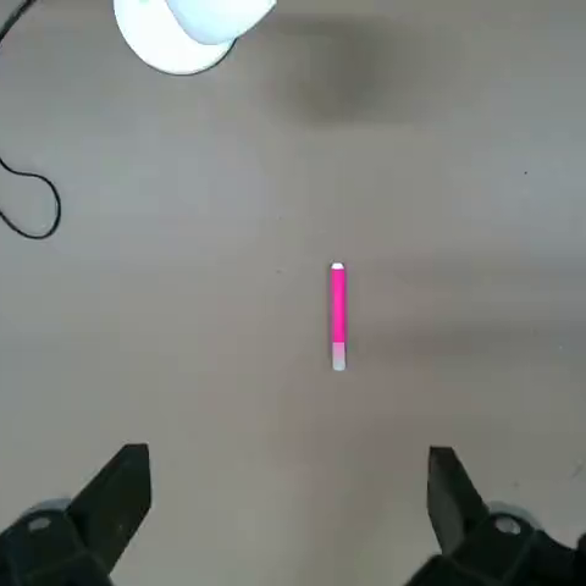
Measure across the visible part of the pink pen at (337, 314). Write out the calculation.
Physical size ≈ 13.4 cm
Edges: (337, 262), (339, 370)
Size in pixels = √((339 - 337)² + (370 - 262)²) = 108 px
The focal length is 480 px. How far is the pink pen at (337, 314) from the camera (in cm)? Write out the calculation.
Depth = focal length · physical size / size in pixels = 480 · 13.4 / 108 = 59.6 cm
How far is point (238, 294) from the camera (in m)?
0.584
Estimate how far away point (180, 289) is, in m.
0.582
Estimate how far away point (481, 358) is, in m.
0.600
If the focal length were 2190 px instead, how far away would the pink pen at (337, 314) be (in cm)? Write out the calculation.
Depth = focal length · physical size / size in pixels = 2190 · 13.4 / 108 = 271.7 cm
